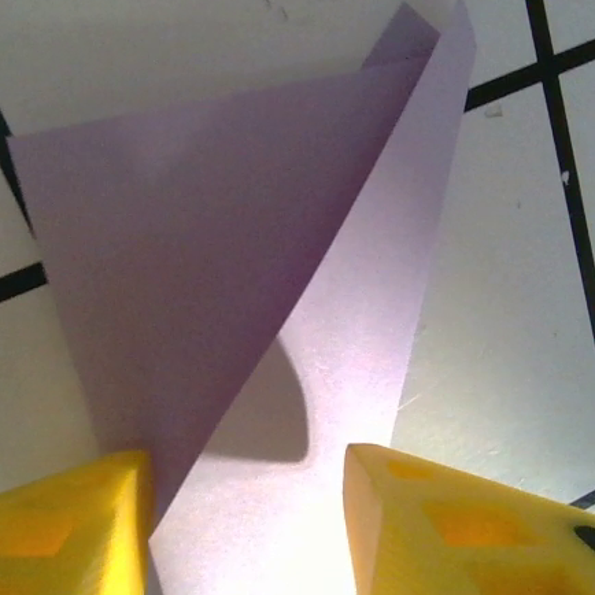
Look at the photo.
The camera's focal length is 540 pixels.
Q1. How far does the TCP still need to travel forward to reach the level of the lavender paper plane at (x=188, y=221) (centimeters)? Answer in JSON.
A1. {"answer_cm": 2.1}

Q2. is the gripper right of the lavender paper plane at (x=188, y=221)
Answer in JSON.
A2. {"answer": true}

